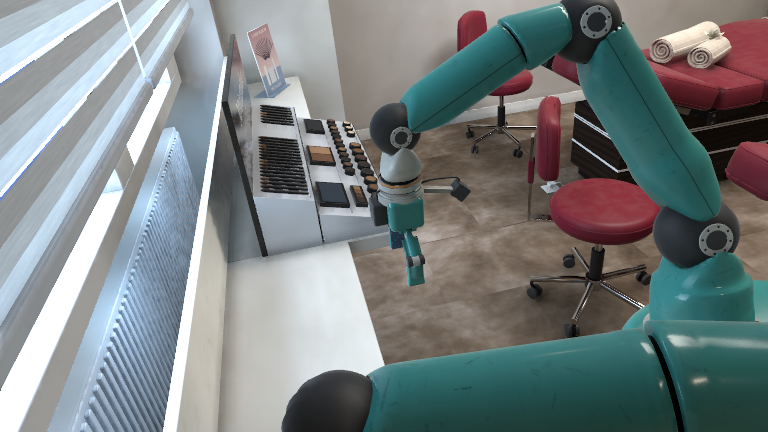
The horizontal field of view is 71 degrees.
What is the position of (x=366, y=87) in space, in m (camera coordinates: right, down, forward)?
(-0.118, -0.865, 3.609)

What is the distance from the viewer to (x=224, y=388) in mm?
1023

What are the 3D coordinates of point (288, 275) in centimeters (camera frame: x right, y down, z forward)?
(-23.4, 14.6, 131.3)

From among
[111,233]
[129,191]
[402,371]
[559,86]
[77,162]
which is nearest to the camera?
[402,371]

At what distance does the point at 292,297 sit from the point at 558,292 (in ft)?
4.42

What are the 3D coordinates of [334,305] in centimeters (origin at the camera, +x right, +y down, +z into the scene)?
(-11.1, 20.0, 119.8)

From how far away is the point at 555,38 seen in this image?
0.69m

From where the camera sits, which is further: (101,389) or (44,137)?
(101,389)

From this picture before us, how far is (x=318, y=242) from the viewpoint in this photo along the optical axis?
140.5 centimetres

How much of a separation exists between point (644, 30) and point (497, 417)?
4.24m

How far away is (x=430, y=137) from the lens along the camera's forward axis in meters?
3.70

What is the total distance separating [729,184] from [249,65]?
255.7 centimetres

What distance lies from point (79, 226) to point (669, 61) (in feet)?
9.10

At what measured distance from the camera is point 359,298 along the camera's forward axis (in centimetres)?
121.0

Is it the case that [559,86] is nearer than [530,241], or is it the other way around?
[530,241]

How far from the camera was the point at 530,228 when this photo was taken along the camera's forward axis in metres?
2.63

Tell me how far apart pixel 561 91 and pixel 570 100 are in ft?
0.35

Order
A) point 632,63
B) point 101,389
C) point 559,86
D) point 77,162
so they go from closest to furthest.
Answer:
point 632,63, point 77,162, point 101,389, point 559,86

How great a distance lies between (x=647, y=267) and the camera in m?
2.29

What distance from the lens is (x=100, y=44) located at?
1044 millimetres

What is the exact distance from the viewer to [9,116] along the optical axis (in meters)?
0.65

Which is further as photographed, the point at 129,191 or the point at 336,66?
the point at 336,66

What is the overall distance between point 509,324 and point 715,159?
58.79 inches
